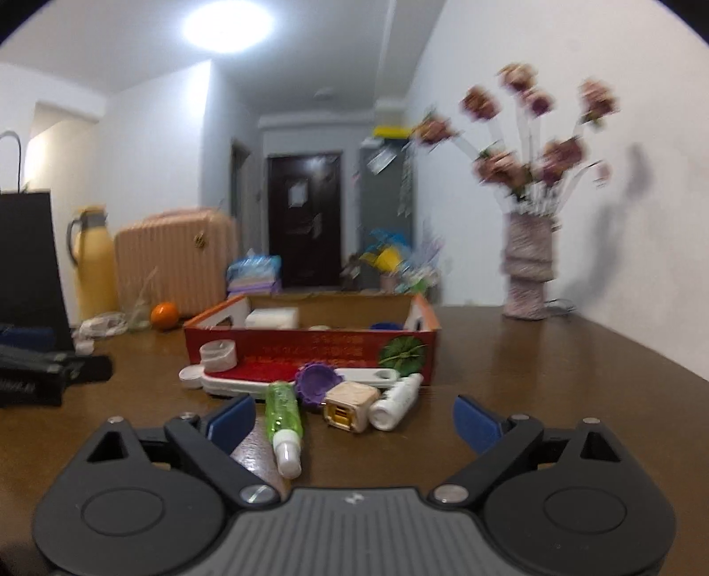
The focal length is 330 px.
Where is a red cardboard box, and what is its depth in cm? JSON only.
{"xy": [271, 352], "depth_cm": 39.6}
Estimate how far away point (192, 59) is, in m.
2.06
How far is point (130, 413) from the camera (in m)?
0.30
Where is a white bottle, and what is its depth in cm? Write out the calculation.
Pixel: (387, 410)
Edges: (387, 390), (407, 411)
Span in pixels = sqrt((407 - 387)^2 + (411 - 390)^2) = 29 px
Real span ≈ 2.8 cm
Depth = focal length * real span / span in pixels = 330 * 2.8 / 29 = 31.9 cm
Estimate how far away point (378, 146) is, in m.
2.90
